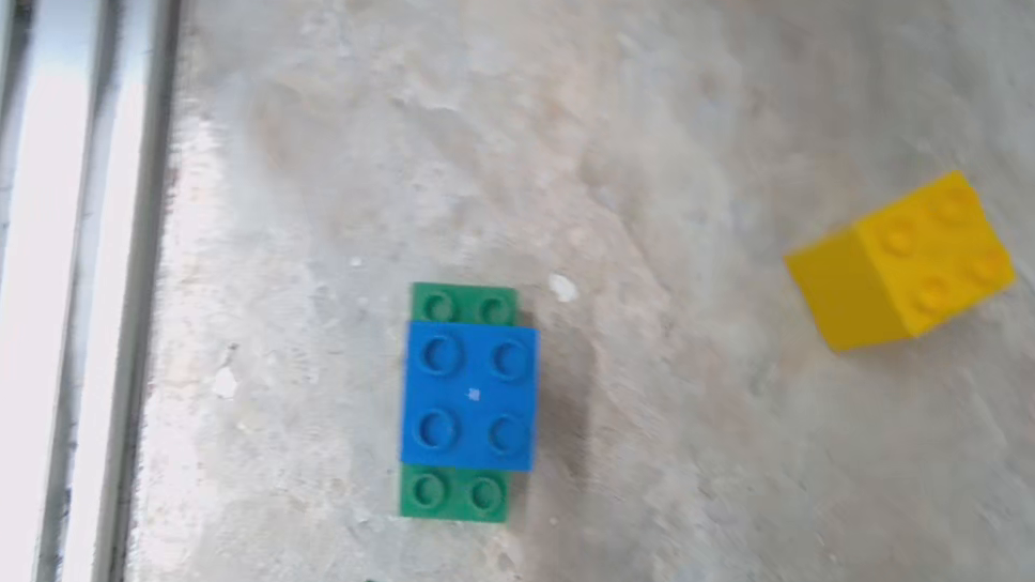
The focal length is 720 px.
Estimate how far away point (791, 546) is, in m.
0.22
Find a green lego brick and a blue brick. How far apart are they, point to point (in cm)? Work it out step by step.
Green lego brick: pixel (442, 491), depth ≈ 20.2 cm
Blue brick: pixel (470, 366), depth ≈ 18.2 cm
Difference in the image plane ≈ 3.4 cm
Depth difference = 20.2 - 18.2 = 2.0 cm
Straight-line distance = sqrt(difference in the image plane^2 + depth difference^2) = sqrt(3.4^2 + 2.0^2) = 3.9 cm
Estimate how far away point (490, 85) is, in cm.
23.3
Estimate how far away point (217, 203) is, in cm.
23.3
